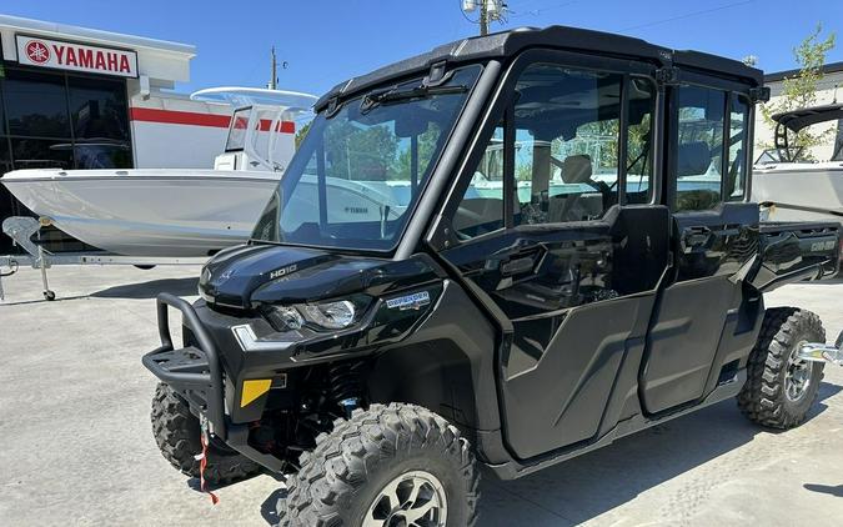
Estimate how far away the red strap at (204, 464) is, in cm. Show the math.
Endpoints: (202, 433), (215, 505)
True size ≈ 32.4 cm
Apparent size = √((215 - 202)² + (505 - 433)²) = 73 px
Focal length ≈ 620 px
Distance from the camera = focal length · true size / apparent size = 620 · 32.4 / 73 = 275.2 cm
